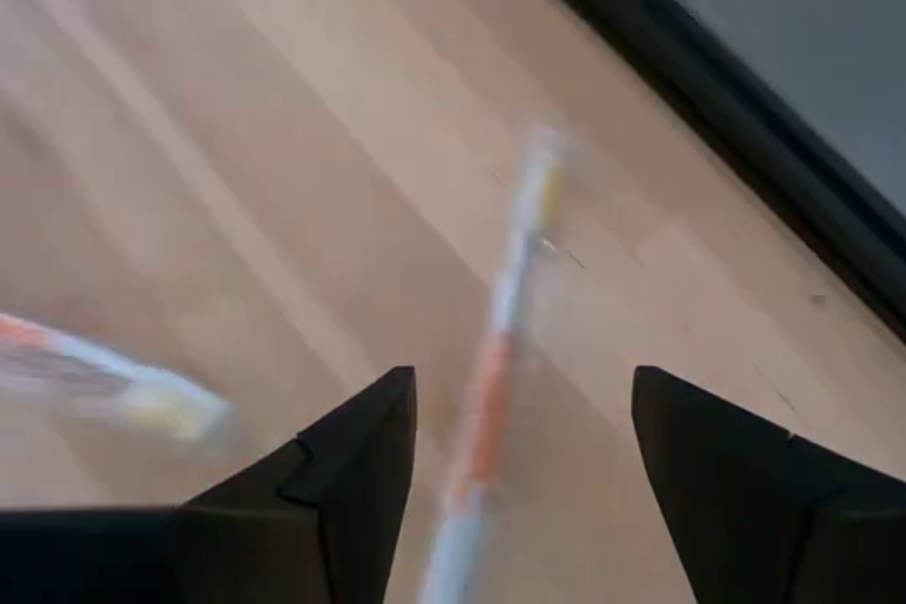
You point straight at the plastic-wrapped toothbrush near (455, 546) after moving 19 mm to the left and 83 mm down.
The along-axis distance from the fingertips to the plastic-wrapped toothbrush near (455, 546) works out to 41 mm.
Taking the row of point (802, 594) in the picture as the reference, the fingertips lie above it.
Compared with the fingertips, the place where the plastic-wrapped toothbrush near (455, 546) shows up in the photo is lower.
